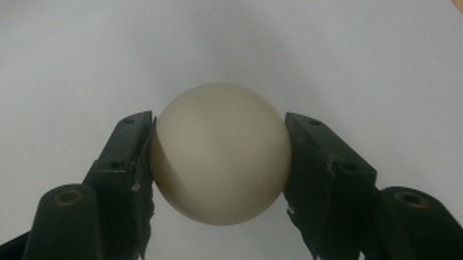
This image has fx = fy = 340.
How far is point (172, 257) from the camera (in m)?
0.23
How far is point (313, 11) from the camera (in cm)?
26.5
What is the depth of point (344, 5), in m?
0.27
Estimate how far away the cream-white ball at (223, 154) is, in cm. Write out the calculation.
True span ≈ 3.8 cm
Edges: (150, 154), (290, 154)
Apparent span = 290 − 150 = 140 px
Distance from the camera = focal length × true span ÷ apparent span = 340 × 3.8 ÷ 140 = 9.2 cm
